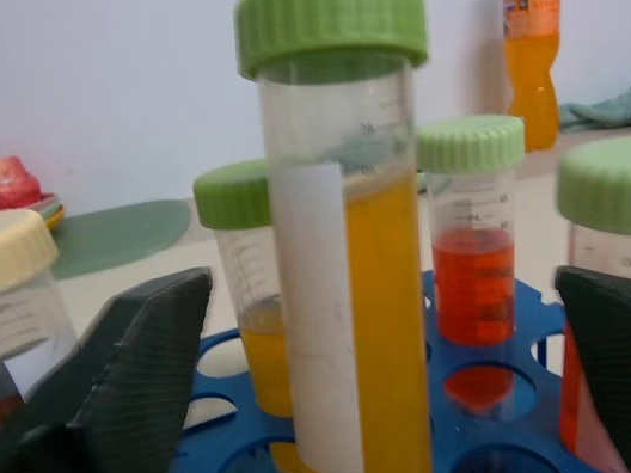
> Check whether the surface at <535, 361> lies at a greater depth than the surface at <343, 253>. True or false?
True
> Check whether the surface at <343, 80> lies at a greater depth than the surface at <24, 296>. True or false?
False
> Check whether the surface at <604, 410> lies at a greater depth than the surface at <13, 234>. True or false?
False
